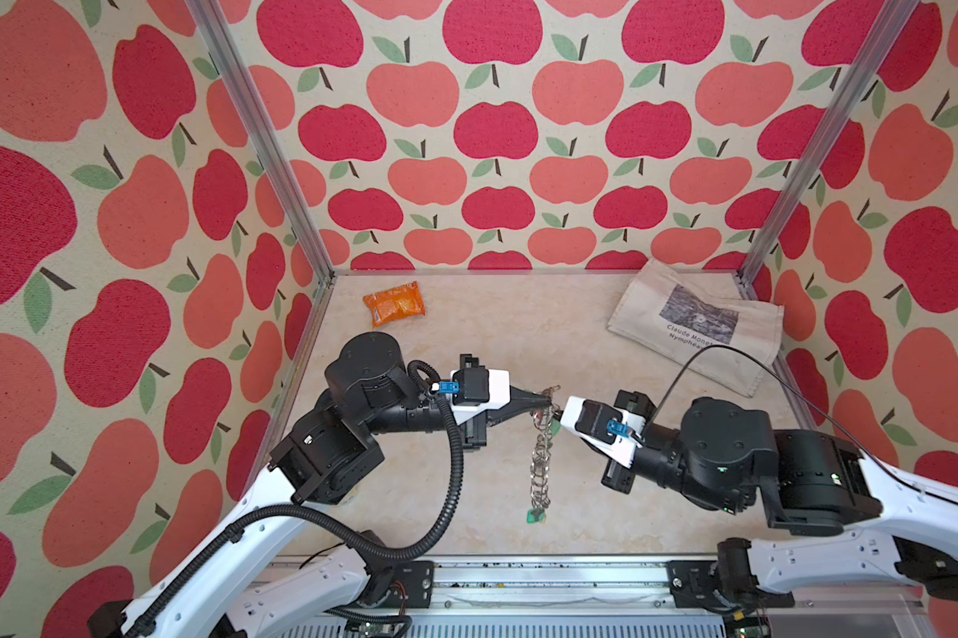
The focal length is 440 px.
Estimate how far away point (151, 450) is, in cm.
69.0
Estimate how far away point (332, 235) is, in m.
1.193
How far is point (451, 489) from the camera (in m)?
0.335
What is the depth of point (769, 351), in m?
0.959
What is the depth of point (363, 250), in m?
1.227
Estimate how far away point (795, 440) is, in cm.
40.0
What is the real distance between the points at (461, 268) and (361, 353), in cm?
87.7
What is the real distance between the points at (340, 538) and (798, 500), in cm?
38.7
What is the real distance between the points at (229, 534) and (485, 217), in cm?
89.4
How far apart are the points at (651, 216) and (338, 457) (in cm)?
97.8
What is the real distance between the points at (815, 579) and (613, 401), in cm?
39.3
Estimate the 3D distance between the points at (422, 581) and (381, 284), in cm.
74.2
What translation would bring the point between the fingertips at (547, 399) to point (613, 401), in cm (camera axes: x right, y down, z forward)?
6.7, -0.6, -3.5
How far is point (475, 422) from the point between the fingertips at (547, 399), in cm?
9.2
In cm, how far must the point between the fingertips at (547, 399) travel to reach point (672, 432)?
13.6
